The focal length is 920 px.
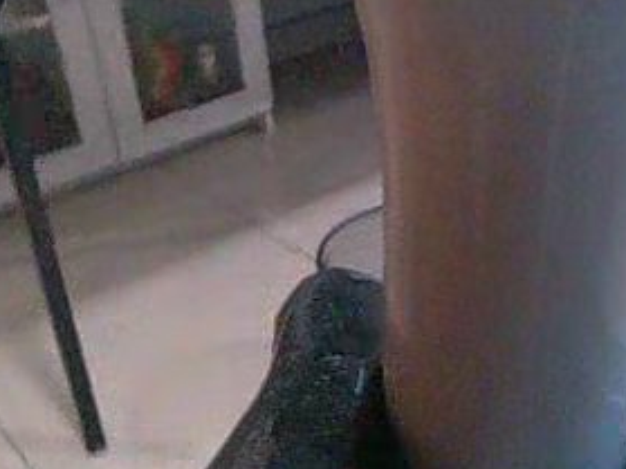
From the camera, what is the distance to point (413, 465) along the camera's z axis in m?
0.068

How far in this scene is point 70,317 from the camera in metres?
1.036

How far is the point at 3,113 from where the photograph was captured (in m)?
0.933

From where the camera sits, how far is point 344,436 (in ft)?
0.222

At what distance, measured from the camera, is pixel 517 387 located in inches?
2.32

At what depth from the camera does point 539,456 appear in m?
0.062

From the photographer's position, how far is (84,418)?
109.2 cm
